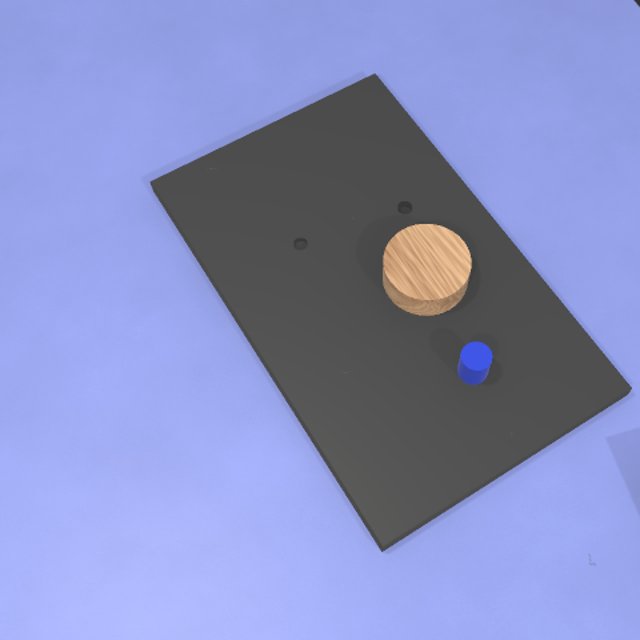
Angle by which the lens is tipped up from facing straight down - 27°
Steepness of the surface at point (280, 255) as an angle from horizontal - 0°
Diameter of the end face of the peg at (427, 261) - 4 centimeters
